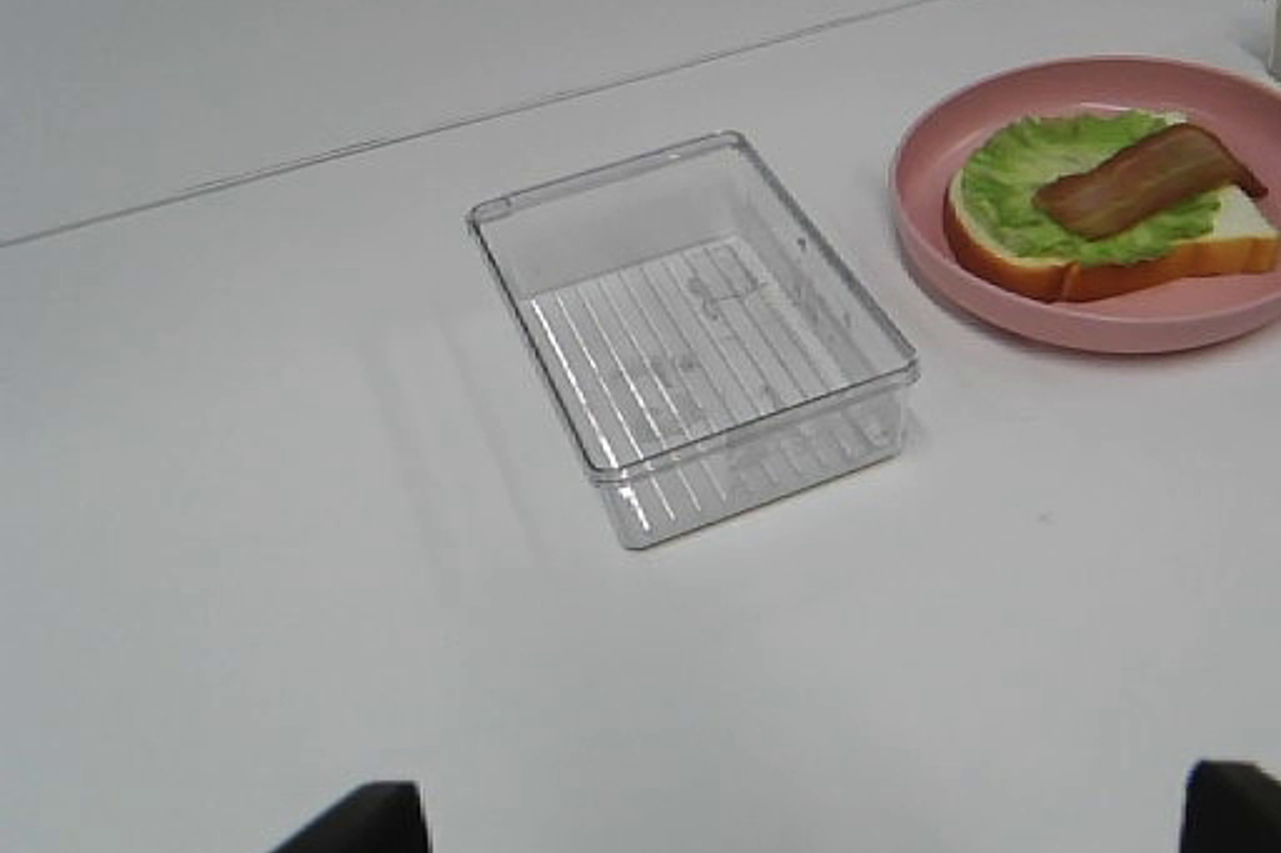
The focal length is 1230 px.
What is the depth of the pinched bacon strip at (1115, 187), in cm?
56.5
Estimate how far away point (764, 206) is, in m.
0.567
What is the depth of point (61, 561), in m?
0.487
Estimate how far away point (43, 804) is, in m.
0.415
